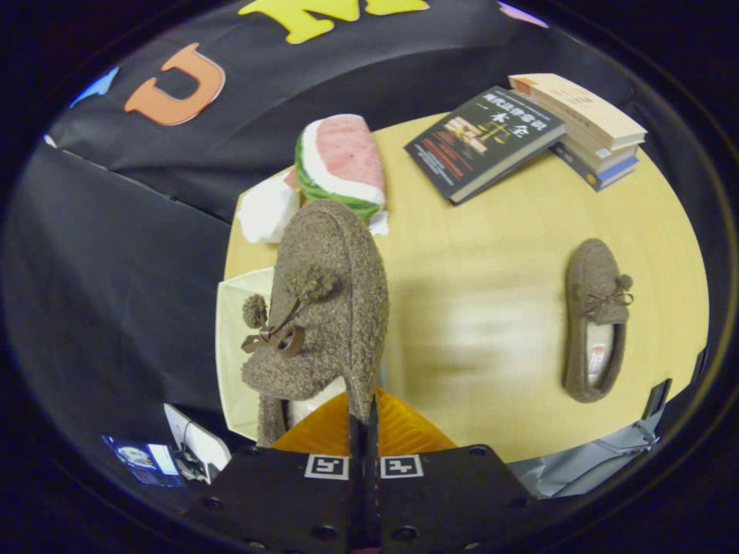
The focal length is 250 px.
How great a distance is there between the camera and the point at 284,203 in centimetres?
46.1

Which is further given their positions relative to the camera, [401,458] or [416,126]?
[416,126]

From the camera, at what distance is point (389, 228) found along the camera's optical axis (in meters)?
0.434

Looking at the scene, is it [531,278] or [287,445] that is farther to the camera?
[531,278]

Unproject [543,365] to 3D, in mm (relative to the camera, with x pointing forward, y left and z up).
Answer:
(257, -239, -139)

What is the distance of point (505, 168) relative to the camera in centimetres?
30.9

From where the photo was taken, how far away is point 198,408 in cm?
75.1

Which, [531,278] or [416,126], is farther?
[416,126]

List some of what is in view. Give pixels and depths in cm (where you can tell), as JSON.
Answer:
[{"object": "pale storage box", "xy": [232, 345], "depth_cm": 31.4}, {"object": "fuzzy brown slipper", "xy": [324, 308]}, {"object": "wooden table", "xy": [486, 254], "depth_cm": 34.5}]

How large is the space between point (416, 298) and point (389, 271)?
0.070m

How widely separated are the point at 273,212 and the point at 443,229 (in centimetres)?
32.3

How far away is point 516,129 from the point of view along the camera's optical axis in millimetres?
263

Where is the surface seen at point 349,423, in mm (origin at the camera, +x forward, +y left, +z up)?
(93, 9, -75)

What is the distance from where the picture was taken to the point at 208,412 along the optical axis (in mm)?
790

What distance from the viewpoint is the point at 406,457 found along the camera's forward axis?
60 mm

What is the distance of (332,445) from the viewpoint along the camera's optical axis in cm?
7.5

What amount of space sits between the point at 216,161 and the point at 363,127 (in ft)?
1.807

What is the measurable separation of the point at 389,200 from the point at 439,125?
20.4 cm
